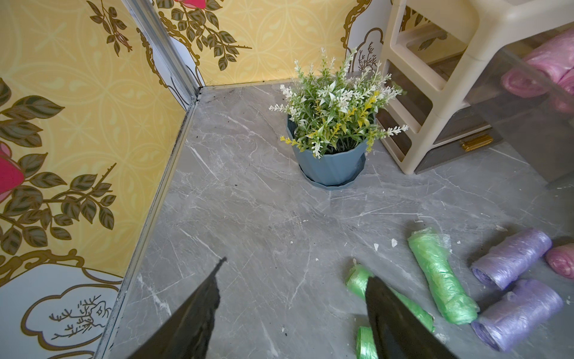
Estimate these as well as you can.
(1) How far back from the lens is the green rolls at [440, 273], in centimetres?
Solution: 27.1
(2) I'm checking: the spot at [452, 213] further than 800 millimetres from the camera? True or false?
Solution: false
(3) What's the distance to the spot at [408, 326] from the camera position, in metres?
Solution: 0.065
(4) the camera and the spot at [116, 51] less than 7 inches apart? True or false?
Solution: false
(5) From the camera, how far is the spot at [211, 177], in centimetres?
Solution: 43.8
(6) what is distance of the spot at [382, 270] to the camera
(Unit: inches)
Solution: 12.2
